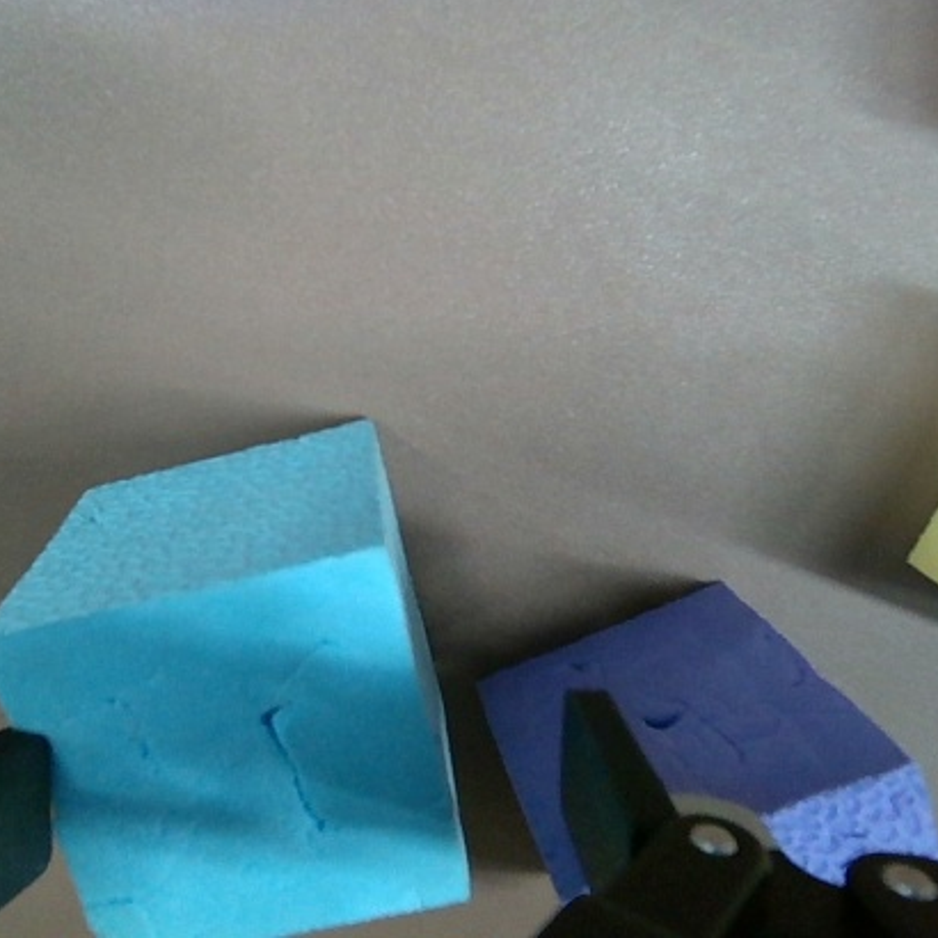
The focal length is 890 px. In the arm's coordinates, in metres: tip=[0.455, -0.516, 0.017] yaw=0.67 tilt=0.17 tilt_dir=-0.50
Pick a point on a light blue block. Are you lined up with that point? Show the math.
Light blue block: pixel (239, 719)
Where the gripper would land: (303, 733)
Error right in the image ≈ -0.009 m
Error up in the image ≈ 0.026 m
Image right, in the arm's axes = (cos(yaw), sin(yaw)) = (cos(0.67), sin(0.67)) = (0.784, 0.621)
Image up, in the arm's axes = (-sin(yaw), cos(yaw)) = (-0.621, 0.784)
Move = error right · image right + error up · image up = -0.009 · (0.784, 0.621) + 0.026 · (-0.621, 0.784) = (-0.023, 0.015) m
New position = tip + move = (0.455, -0.516) + (-0.023, 0.015) = (0.432, -0.501) m
Distance to move = √((-0.023)² + 0.015²) = 0.027 m
Lined up (within 0.02 m)? 0.027 ≥ 0.02, so no
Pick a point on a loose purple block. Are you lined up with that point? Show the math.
Loose purple block: pixel (719, 735)
Where the gripper would land: (303, 733)
Error right in the image ≈ 0.070 m
Error up in the image ≈ 0.007 m
Image right, in the arm's axes = (cos(yaw), sin(yaw)) = (cos(0.67), sin(0.67)) = (0.784, 0.621)
Image up, in the arm's axes = (-sin(yaw), cos(yaw)) = (-0.621, 0.784)
Move = error right · image right + error up · image up = 0.070 · (0.784, 0.621) + 0.007 · (-0.621, 0.784) = (0.051, 0.049) m
New position = tip + move = (0.455, -0.516) + (0.051, 0.049) = (0.506, -0.467) m
Distance to move = √(0.051² + 0.049²) = 0.071 m
Lined up (within 0.02 m)? 0.071 ≥ 0.02, so no
